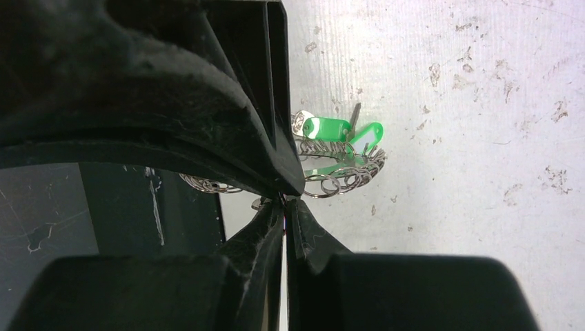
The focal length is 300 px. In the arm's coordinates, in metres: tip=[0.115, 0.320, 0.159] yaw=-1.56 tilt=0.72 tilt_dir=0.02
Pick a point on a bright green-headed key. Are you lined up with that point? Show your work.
Bright green-headed key: at (323, 129)
Where the gripper would land if lowered vertically: (288, 159)
Offset right in the image: about 0.034 m
Offset up in the image: about 0.031 m
Image right, in the arm's axes = (cos(yaw), sin(yaw)) = (cos(-1.56), sin(-1.56)) = (0.011, -1.000)
Image up, in the arm's axes = (-sin(yaw), cos(yaw)) = (1.000, 0.011)
Move = offset right * image right + offset up * image up = 0.034 * (0.011, -1.000) + 0.031 * (1.000, 0.011) = (0.031, -0.034) m
New position = tip + move = (0.115, 0.320) + (0.031, -0.034) = (0.146, 0.286) m
Distance to move = sqrt(0.031^2 + (-0.034)^2) = 0.046 m
Lined up (within 0.02 m)? 0.046 >= 0.02, so no
